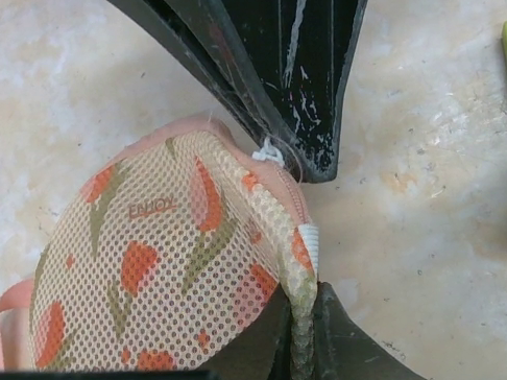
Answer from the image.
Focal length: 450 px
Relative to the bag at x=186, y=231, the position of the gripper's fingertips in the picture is lower.
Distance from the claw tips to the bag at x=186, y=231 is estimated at 5.7cm.
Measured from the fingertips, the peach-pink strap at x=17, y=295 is 19.4cm away.
